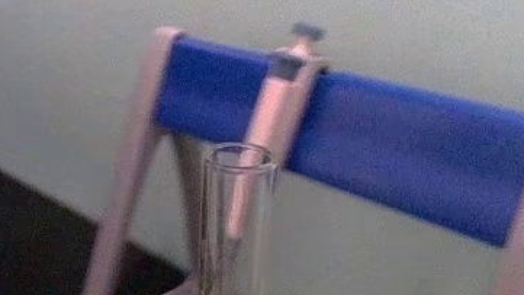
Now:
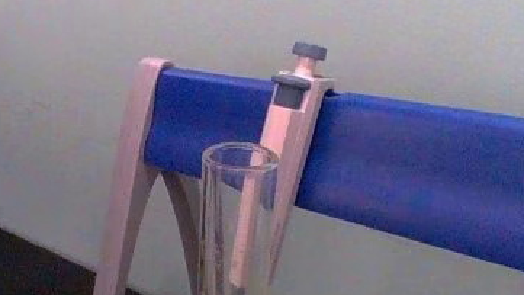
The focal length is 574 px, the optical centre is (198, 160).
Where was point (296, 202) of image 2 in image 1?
[288, 166]
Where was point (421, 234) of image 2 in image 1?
[391, 202]
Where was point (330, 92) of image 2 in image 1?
[323, 70]
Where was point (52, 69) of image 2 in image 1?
[73, 29]
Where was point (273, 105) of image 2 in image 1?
[272, 78]
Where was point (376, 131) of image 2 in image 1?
[361, 109]
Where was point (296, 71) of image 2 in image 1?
[295, 49]
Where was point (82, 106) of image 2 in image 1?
[99, 67]
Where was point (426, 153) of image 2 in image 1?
[401, 131]
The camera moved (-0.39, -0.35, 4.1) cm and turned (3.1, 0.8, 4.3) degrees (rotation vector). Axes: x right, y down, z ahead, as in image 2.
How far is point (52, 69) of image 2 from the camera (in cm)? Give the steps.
Match in image 1: (73, 29)
Lens distortion: small
With the camera's turn undone = (73, 29) rotated by (-3.1, -0.8, -4.3) degrees = (58, 71)
Disparity in x = 58 − 52 = 6 px, too small to triangulate
Estimated depth ≈ 64.0 cm
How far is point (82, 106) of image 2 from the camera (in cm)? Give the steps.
Match in image 1: (99, 67)
Lens distortion: small
With the camera's turn undone = (99, 67) rotated by (-3.1, -0.8, -4.3) degrees = (86, 106)
Disparity in x = 86 − 82 = 4 px, too small to triangulate
Estimated depth ≈ 62.3 cm
